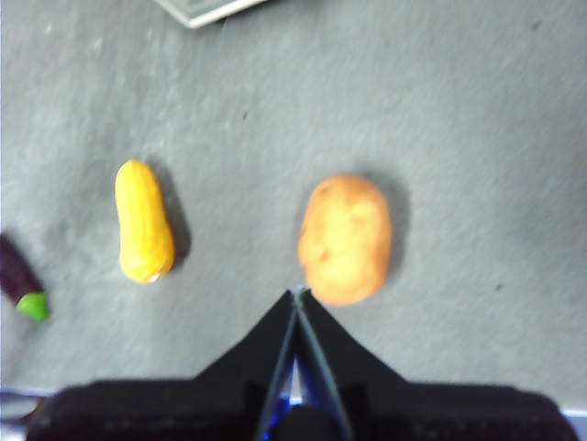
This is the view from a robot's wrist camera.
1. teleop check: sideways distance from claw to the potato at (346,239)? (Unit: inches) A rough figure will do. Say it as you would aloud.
One inch to the right.
